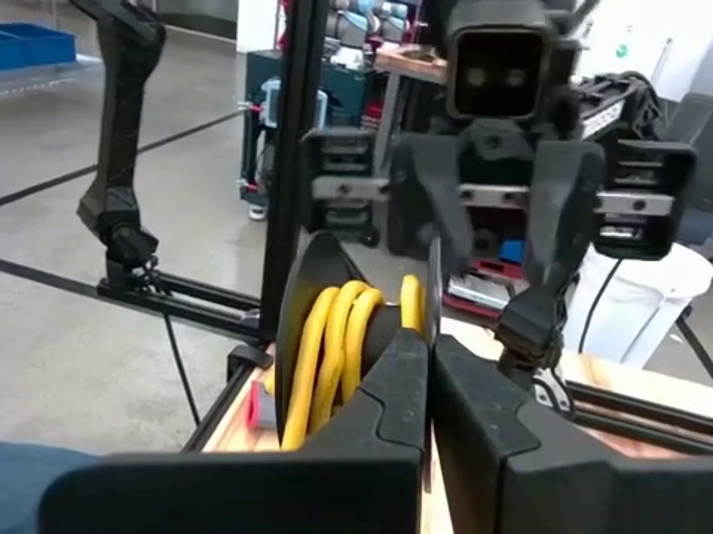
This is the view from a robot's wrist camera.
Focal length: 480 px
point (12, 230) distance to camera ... 2.3 m
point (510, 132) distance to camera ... 0.2 m
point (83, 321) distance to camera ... 1.8 m
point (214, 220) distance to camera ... 2.6 m
